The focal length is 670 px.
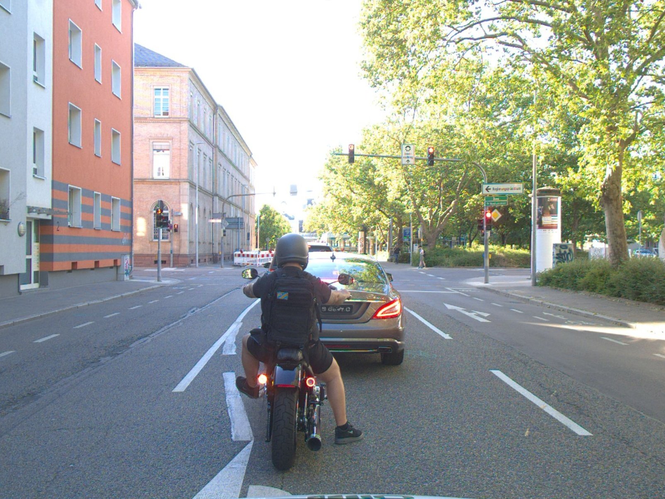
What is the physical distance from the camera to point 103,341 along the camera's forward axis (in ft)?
37.0

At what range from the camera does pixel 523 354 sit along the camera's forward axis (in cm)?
996

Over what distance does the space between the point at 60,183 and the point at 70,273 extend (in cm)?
325

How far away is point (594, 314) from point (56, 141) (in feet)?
56.0

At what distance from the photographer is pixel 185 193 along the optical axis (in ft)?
157

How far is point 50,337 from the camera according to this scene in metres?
11.7

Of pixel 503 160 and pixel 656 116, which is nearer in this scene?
pixel 656 116

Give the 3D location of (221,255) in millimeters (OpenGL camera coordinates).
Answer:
(-10417, -517, -62752)

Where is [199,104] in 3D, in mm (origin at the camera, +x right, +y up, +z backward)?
(-10594, 10981, -53335)

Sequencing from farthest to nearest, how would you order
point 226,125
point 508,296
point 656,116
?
point 226,125
point 508,296
point 656,116

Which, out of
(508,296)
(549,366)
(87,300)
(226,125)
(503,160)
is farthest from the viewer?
(226,125)

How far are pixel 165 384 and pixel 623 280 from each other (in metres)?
15.3

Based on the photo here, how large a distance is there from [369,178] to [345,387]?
64.5 m

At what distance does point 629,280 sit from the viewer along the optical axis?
61.9 ft

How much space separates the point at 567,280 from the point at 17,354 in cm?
1895

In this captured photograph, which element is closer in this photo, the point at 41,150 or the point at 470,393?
the point at 470,393

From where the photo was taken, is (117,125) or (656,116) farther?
(117,125)

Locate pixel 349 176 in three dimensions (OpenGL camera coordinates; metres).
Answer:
(1.95, 7.76, -75.48)

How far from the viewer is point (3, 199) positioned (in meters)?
18.6

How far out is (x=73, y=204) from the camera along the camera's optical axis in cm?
2432

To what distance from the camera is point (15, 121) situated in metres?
18.8

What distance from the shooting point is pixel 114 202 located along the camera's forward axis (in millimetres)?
29285

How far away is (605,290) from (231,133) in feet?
181
